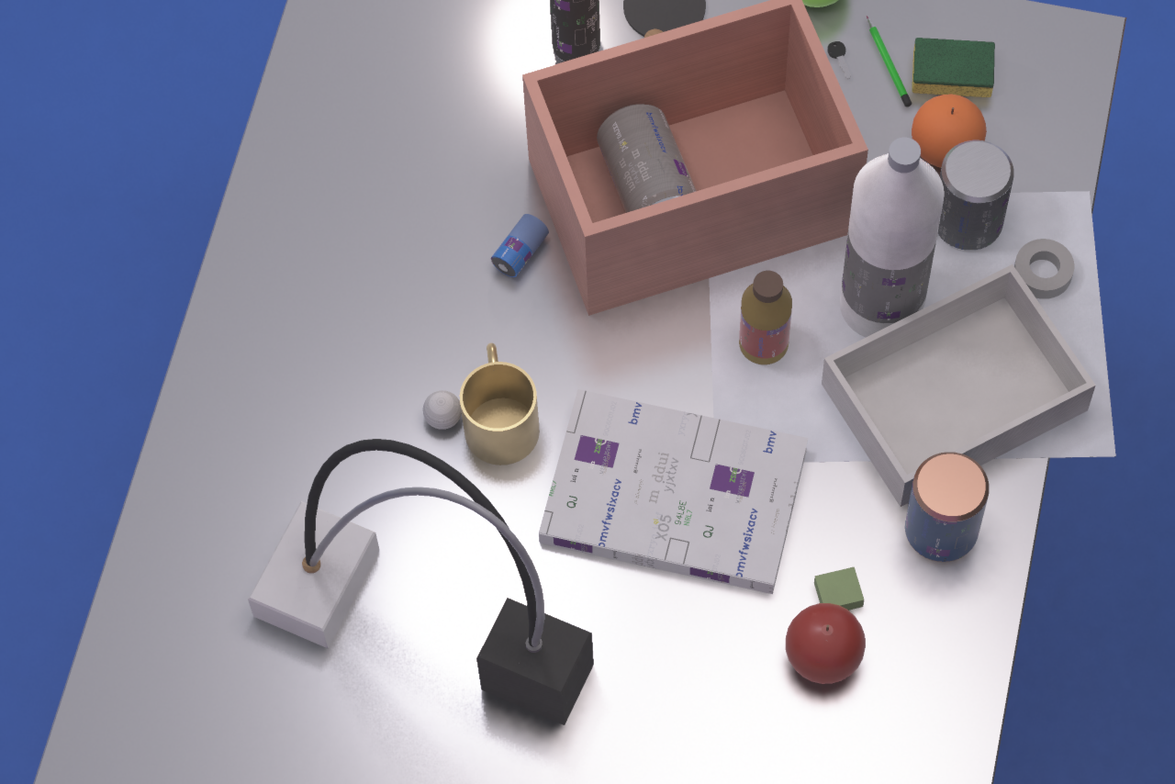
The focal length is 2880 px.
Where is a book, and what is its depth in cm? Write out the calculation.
Pixel: (674, 491)
Edges: (557, 464), (791, 516)
Size in the image = sqrt((791 - 557)^2 + (516 - 464)^2) = 240 px
Actual size: about 24.1 cm
Depth = focal length * actual size / size in the image = 2880 * 24.1 / 240 = 289.2 cm
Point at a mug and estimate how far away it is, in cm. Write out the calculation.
Pixel: (499, 411)
Edges: (493, 343), (504, 465)
Size in the image = sqrt((504 - 493)^2 + (465 - 343)^2) = 122 px
Actual size: about 12.4 cm
Depth = focal length * actual size / size in the image = 2880 * 12.4 / 122 = 292.7 cm
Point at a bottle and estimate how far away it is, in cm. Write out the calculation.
Pixel: (890, 239)
Edges: (848, 232), (934, 243)
Size in the image = sqrt((934 - 848)^2 + (243 - 232)^2) = 87 px
Actual size: about 8.4 cm
Depth = focal length * actual size / size in the image = 2880 * 8.4 / 87 = 278.1 cm
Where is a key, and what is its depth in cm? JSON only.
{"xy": [839, 55], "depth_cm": 313.4}
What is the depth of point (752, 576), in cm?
284.8
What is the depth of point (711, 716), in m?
2.81
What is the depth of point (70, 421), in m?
3.78
